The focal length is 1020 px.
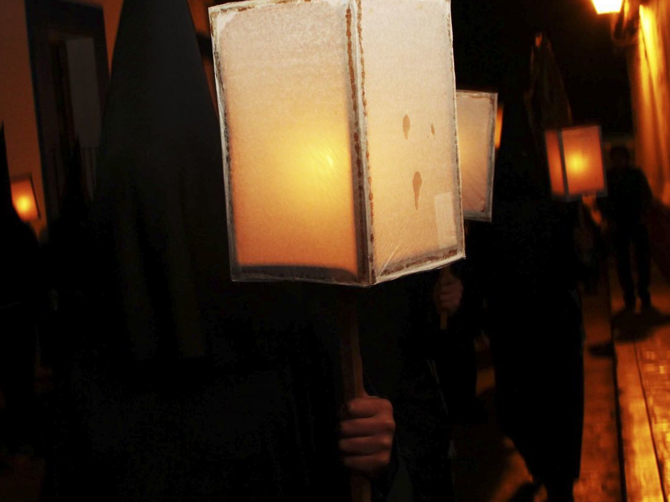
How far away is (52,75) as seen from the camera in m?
11.4

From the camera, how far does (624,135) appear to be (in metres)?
30.4

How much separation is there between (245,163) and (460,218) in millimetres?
432

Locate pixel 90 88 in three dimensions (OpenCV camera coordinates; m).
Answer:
(-2.87, -1.91, 11.80)

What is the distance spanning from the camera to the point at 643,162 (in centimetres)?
1900

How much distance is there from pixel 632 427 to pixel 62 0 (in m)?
7.50

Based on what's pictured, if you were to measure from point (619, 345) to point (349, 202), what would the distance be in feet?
27.1

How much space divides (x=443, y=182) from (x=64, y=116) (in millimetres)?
10451

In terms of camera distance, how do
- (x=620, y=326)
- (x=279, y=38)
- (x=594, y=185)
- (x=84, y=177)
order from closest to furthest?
(x=279, y=38), (x=594, y=185), (x=84, y=177), (x=620, y=326)

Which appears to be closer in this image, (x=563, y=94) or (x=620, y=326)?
(x=563, y=94)

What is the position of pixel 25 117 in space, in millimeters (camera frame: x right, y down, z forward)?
(-3175, -1377, 10278)

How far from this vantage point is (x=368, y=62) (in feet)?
5.74

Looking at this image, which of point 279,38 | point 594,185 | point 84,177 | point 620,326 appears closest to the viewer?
point 279,38

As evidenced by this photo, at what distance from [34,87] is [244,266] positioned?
30.2 ft

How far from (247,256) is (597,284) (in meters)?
12.2

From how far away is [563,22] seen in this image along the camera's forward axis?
2126 cm

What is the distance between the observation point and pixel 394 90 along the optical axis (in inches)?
71.3

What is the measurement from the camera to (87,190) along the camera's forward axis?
8.87 m

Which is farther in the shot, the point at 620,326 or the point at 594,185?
the point at 620,326

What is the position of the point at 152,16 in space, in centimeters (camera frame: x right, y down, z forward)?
(-40, -52, 223)

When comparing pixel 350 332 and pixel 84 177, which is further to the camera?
pixel 84 177

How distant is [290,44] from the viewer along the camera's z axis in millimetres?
1801

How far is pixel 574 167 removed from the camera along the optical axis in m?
6.73
